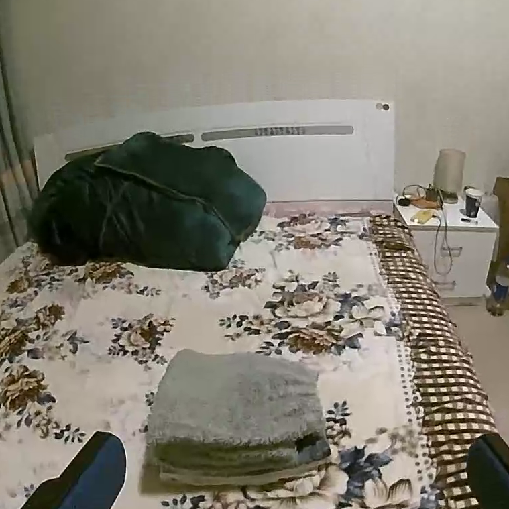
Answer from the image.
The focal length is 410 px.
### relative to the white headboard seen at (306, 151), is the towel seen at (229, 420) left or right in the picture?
left

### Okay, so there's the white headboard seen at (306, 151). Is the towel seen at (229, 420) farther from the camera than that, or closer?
closer

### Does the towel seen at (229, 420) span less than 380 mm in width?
yes

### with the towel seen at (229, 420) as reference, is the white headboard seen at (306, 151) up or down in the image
up

